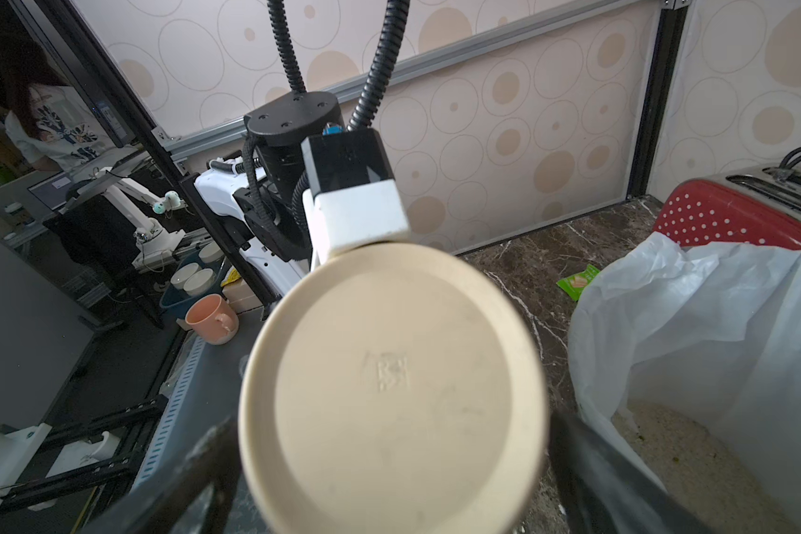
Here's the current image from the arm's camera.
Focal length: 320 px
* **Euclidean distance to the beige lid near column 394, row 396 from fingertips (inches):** 0.9
